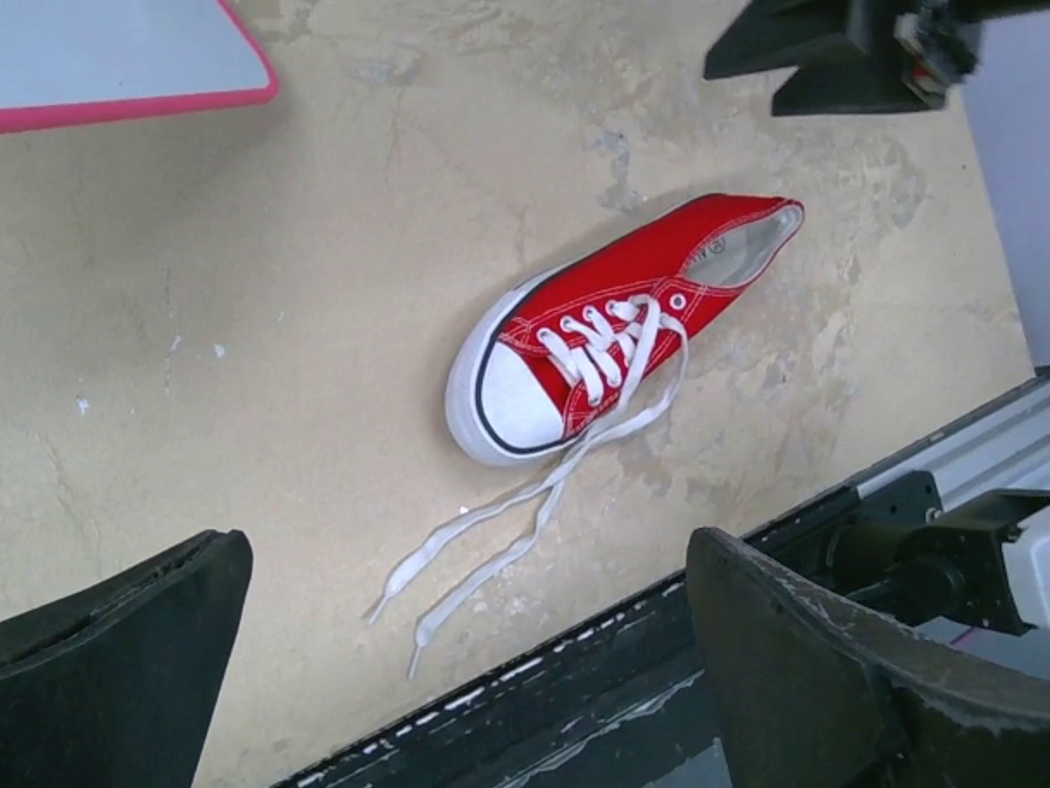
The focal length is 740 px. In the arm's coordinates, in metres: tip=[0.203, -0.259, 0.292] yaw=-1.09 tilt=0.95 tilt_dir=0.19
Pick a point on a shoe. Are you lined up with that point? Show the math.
Shoe: pixel (569, 340)
Going straight down, the gripper lands at: (296, 495)
Gap right in the image ≈ 0.144 m
Gap up in the image ≈ 0.087 m
Image right, in the arm's axes = (cos(yaw), sin(yaw)) = (cos(-1.09), sin(-1.09)) = (0.462, -0.887)
Image up, in the arm's axes = (-sin(yaw), cos(yaw)) = (0.887, 0.462)
Move = gap right × image right + gap up × image up = 0.144 × (0.462, -0.887) + 0.087 × (0.887, 0.462) = (0.144, -0.088) m
Target = tip + move = (0.203, -0.259) + (0.144, -0.088) = (0.347, -0.347) m
Length of the move = √(0.144² + (-0.088)²) = 0.169 m
Lined up (within 0.02 m)? 0.169 ≥ 0.02, so no
